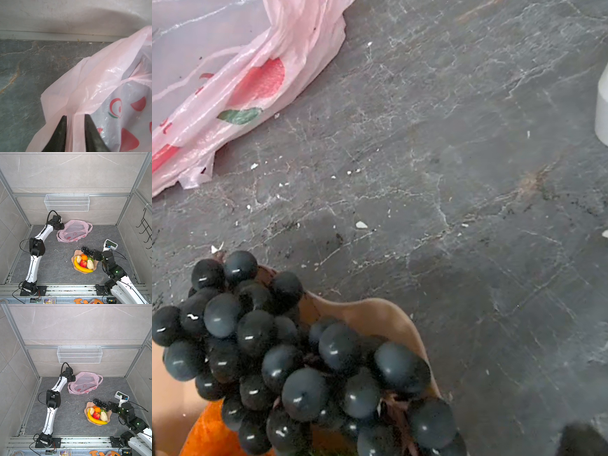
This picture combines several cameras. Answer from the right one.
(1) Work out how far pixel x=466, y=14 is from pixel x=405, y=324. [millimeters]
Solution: It comes to 285 mm.
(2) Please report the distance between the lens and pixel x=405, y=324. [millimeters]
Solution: Pixel x=405, y=324 sits about 236 mm away.
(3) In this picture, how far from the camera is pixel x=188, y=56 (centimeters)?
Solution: Around 51.3 cm.
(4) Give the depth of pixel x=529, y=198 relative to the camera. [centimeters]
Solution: Somewhere near 31.8 cm.
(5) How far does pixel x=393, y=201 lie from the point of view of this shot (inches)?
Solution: Estimated at 13.7 in.
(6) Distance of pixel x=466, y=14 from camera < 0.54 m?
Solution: yes
